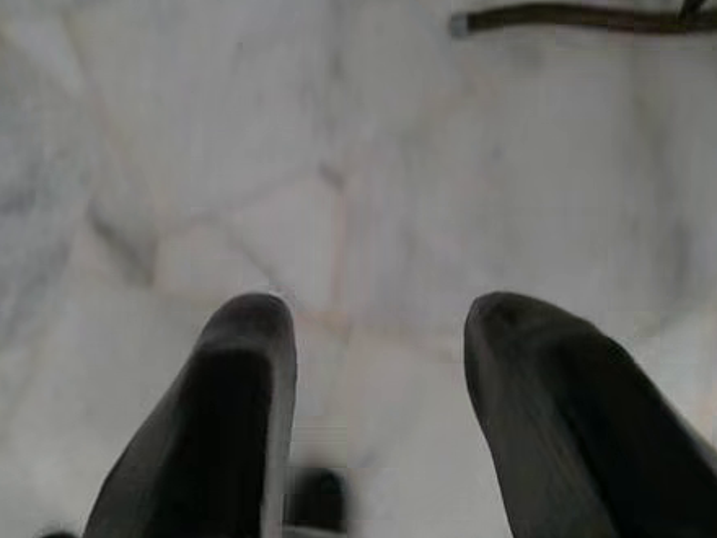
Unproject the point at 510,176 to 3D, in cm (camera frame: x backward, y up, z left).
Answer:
(-74.5, 10.1, -16.6)

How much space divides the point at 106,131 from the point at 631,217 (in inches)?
23.81

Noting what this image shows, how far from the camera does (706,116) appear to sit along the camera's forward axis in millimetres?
839

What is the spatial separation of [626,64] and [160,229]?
60.3 centimetres

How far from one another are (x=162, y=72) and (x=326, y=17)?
0.212 meters

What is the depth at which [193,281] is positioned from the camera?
0.703 metres

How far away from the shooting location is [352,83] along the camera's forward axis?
76.8 centimetres

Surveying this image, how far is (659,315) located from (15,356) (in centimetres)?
68.5

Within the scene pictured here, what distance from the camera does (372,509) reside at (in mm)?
653

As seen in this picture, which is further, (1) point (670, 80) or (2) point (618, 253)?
(1) point (670, 80)

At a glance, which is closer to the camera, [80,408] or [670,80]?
[80,408]

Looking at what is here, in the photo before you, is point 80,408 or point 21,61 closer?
point 80,408

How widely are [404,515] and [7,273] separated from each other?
504mm

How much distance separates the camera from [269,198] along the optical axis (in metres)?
0.726

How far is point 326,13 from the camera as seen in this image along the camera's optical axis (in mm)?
804

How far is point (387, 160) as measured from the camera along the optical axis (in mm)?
739

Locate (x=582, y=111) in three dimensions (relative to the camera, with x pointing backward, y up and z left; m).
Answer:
(-0.802, 0.185, -0.262)

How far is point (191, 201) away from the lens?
2.378 ft

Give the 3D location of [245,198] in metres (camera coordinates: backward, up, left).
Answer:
(-0.726, 0.079, 0.127)

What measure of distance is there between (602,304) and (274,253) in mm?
348

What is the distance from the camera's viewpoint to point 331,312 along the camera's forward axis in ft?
2.283
